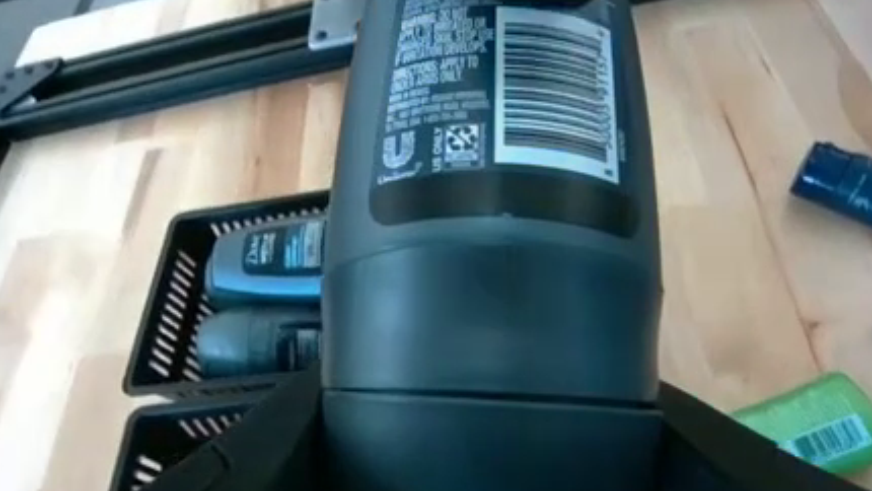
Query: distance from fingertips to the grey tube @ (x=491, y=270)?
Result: ~44 mm
